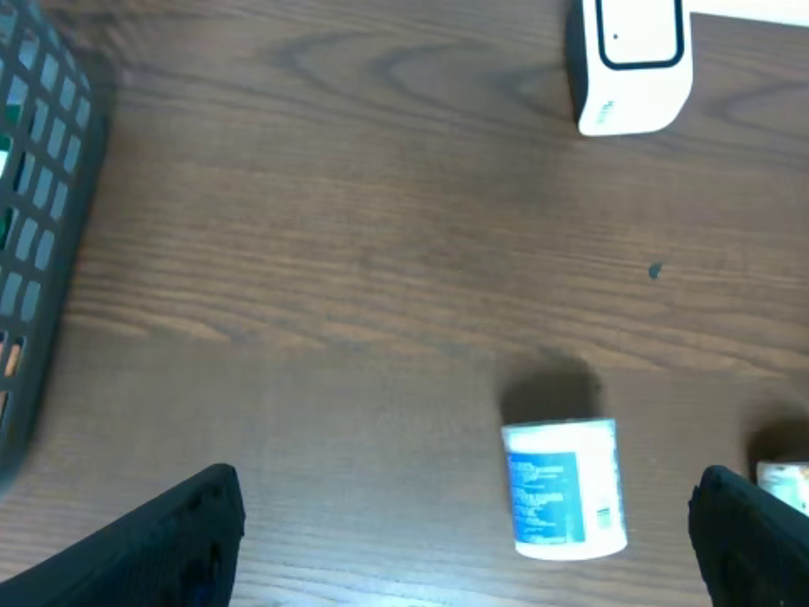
I want to touch the grey basket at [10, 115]. How should I move, in my own frame? Answer in mm.
=> Left by 276 mm / up by 29 mm / forward by 276 mm.
